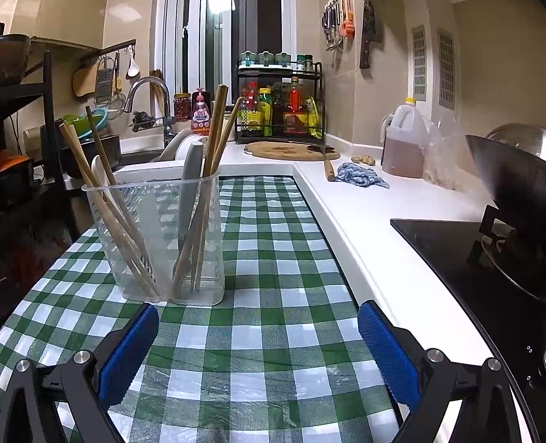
Query: When you look at this picture and think about how far things are from the camera, which would you say is nearer, the grey handle at (189, 188) or the oil jug at (406, 143)?
Result: The grey handle is nearer the lens.
Query: Measure how much further back the blue cloth at (361, 175) is relative to the chopsticks at (213, 168). Round it.
Result: 13 inches, approximately.
Query: The point at (243, 388) or the white counter at (369, 216), farther from camera?
Result: It would be the white counter at (369, 216).
Query: Which is the far one, the point at (334, 363) or the point at (249, 123)?
Result: The more distant is the point at (249, 123).
Query: Find the distance between the point at (393, 156) and the camera. Round it.
Result: It's about 26 inches away.
